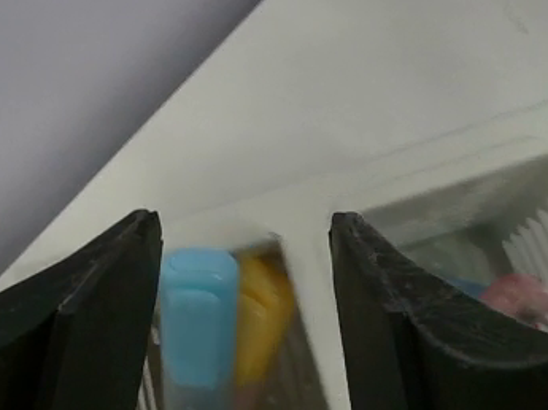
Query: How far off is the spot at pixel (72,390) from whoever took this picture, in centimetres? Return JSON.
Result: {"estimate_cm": 8.8}
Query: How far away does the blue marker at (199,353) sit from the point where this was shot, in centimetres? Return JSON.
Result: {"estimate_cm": 19.0}
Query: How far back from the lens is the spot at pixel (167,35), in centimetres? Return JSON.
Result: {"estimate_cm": 34.6}
